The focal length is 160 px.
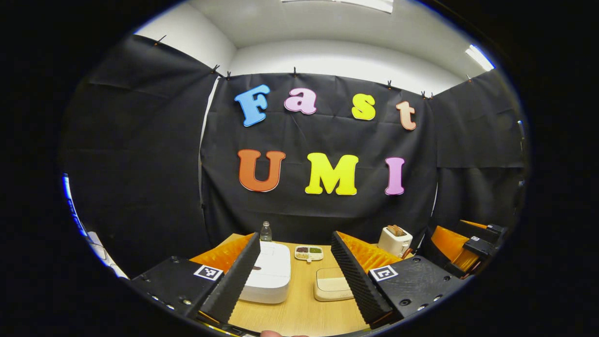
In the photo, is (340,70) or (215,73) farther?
(340,70)

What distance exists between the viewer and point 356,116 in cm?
91.0

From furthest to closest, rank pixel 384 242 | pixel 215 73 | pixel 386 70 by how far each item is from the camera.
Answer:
pixel 386 70
pixel 215 73
pixel 384 242

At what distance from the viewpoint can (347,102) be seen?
3.004 ft

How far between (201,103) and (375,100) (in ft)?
3.943

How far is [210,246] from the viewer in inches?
35.51

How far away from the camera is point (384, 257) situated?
0.082 metres

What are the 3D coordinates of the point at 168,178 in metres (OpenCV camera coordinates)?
(-0.743, 0.064, 0.643)

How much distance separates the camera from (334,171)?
0.930 m

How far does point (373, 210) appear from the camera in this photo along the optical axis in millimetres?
886

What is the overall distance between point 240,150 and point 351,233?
0.947 meters

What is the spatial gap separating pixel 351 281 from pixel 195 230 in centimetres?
111.3

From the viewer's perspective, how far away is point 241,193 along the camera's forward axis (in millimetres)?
917

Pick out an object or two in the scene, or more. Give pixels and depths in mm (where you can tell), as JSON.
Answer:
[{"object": "white toaster", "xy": [393, 241], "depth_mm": 575}, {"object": "small bottle", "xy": [266, 231], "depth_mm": 677}, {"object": "white rice cooker", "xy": [269, 275]}, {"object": "wooden table", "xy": [302, 315]}]

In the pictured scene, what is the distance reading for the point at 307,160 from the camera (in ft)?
3.095

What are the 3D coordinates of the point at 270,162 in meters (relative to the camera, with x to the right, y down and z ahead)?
(-0.178, -0.042, 0.943)

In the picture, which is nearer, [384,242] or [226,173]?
[384,242]

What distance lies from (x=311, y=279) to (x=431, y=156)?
118.3 centimetres
